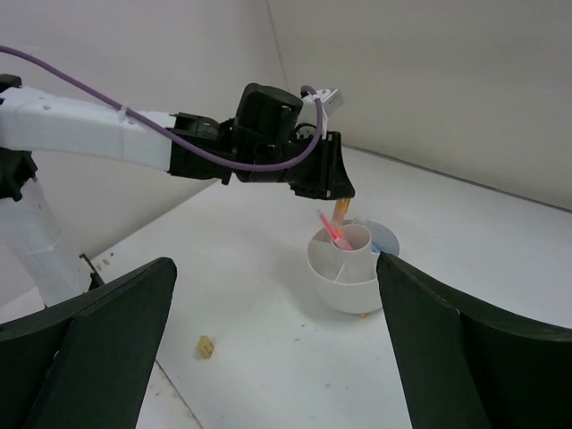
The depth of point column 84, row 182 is 790 millimetres.
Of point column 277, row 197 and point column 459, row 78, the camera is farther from point column 277, row 197.
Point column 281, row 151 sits 435 millimetres from the camera.
